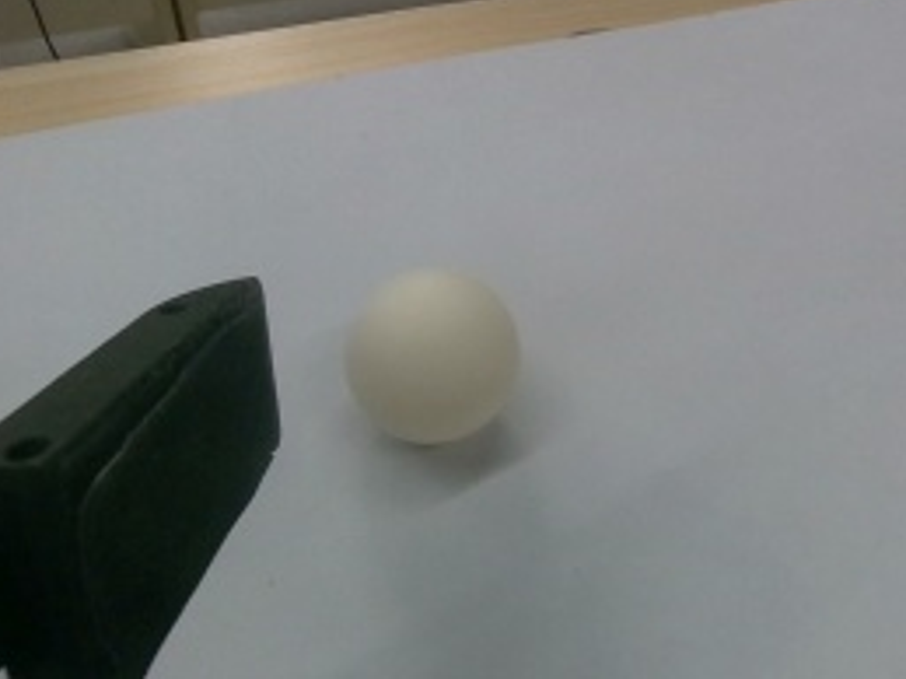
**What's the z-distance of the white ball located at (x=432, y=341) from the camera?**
about 16.2 cm

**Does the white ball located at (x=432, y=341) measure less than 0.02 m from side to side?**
no

